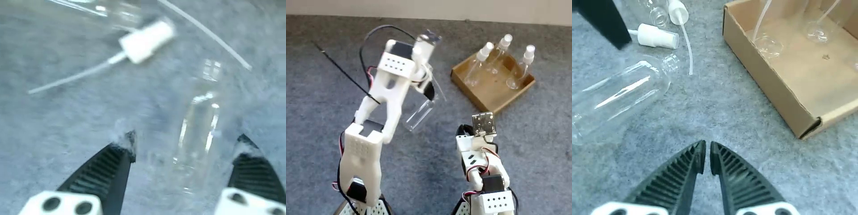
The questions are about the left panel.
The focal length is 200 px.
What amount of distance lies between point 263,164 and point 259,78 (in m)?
0.109

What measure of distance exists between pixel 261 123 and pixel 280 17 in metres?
0.090

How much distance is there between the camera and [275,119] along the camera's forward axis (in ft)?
0.602

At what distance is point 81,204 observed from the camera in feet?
0.241

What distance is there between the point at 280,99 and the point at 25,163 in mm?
268

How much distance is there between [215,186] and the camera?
211 mm

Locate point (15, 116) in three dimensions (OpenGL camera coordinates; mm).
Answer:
(-133, -9, -210)

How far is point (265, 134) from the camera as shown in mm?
189

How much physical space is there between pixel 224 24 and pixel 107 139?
0.150m

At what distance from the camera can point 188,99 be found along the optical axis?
186mm

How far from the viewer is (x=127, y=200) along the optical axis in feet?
0.750

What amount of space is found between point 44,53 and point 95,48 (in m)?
0.049

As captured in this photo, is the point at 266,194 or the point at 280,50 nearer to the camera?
the point at 266,194

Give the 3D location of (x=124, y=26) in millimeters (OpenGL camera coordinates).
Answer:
(-16, 68, -171)

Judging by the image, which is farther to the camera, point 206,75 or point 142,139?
point 142,139

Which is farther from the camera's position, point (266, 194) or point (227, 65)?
point (227, 65)

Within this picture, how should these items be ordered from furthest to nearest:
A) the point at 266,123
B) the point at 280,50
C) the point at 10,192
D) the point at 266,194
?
the point at 10,192, the point at 266,123, the point at 280,50, the point at 266,194

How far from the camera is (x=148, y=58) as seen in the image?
7.00 inches

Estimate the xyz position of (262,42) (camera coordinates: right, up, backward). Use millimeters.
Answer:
(97, 53, -165)

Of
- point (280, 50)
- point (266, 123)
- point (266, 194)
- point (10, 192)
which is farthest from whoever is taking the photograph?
point (10, 192)

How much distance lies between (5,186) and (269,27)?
322mm

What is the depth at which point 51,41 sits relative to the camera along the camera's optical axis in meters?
0.182

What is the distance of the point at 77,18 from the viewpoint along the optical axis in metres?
0.173
